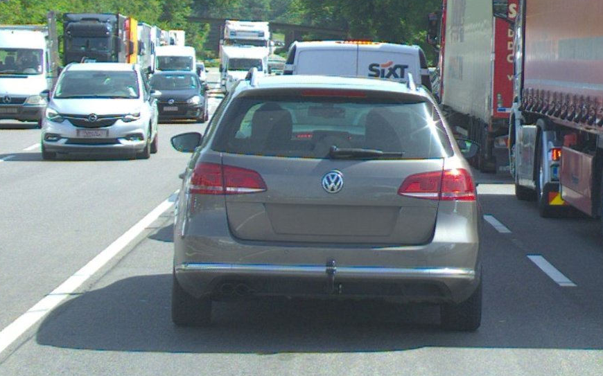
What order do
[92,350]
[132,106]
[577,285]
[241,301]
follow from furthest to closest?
[132,106] → [577,285] → [241,301] → [92,350]

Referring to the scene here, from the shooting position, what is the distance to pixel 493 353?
42.0 feet

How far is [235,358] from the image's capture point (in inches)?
485

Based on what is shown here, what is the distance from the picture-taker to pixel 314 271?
12.5m

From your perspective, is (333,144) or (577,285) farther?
(577,285)

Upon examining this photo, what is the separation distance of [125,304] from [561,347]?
3.18m

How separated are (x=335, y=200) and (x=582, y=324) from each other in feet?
7.44

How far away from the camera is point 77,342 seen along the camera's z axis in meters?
13.0

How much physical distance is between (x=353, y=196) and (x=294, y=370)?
127 cm

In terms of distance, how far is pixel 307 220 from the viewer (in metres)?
12.8

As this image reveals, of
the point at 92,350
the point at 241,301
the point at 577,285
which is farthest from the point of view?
the point at 577,285

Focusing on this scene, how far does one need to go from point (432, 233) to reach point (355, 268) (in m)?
0.48

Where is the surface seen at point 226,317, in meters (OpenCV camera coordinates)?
(-0.43, 0.74, 13.67)

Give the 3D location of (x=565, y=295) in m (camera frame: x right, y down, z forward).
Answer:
(1.80, 0.73, 16.23)

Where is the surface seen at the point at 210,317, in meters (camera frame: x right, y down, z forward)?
(-0.52, 0.73, 13.58)

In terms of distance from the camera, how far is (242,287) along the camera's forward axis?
13319 millimetres

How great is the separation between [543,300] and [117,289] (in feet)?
9.25

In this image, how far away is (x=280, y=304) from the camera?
14541 millimetres

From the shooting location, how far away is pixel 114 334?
13237mm

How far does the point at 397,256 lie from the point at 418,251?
133 millimetres

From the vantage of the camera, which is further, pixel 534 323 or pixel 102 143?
pixel 102 143

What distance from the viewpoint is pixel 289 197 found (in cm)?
1277

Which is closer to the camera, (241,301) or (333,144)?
(333,144)
